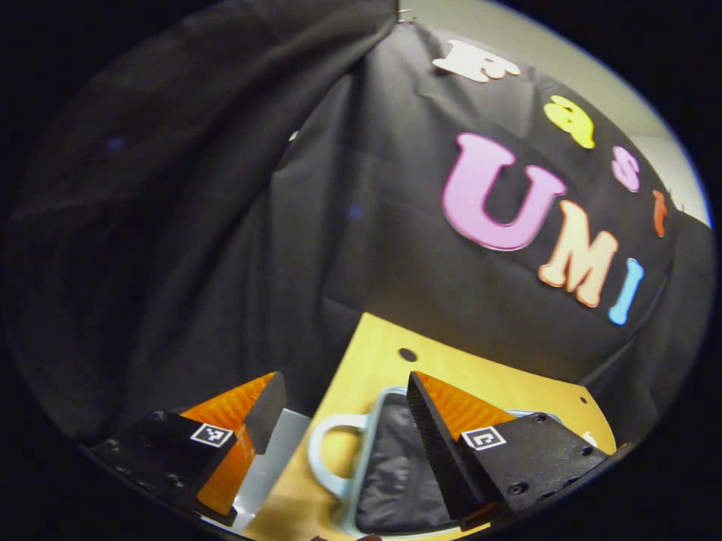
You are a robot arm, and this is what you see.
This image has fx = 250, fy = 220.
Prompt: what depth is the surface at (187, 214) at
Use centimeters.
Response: Its depth is about 41.0 centimeters.

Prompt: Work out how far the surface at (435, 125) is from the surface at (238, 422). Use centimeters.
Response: 71.2 centimeters

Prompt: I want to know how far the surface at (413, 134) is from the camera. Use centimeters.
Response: Approximately 53.1 centimeters.

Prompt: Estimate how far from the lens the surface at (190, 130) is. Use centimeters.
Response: Somewhere near 30.0 centimeters.

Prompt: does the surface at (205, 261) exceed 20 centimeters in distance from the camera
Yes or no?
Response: yes

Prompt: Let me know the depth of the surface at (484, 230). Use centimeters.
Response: 57.5 centimeters or so.

